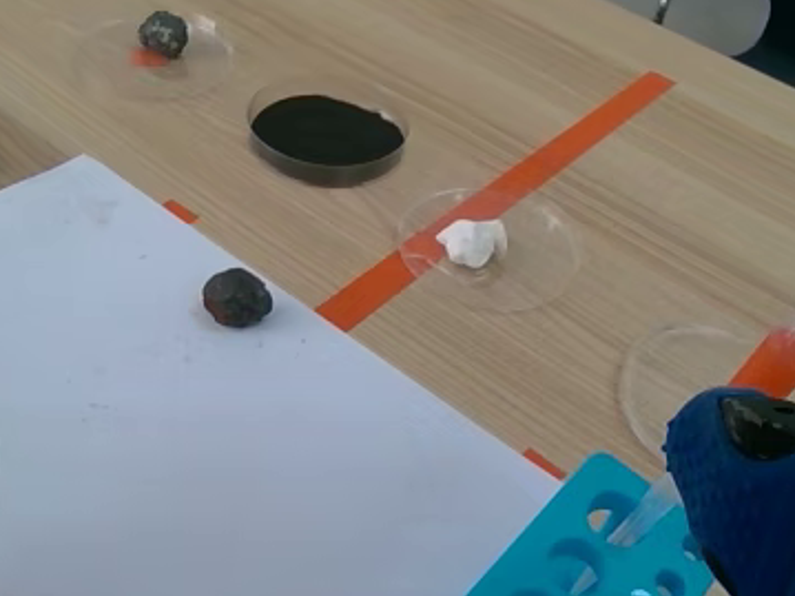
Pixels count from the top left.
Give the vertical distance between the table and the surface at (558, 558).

6.8 centimeters

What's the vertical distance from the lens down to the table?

28.4 centimeters

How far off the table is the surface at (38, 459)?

0.0 centimeters

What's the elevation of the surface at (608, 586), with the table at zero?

7.2 centimeters

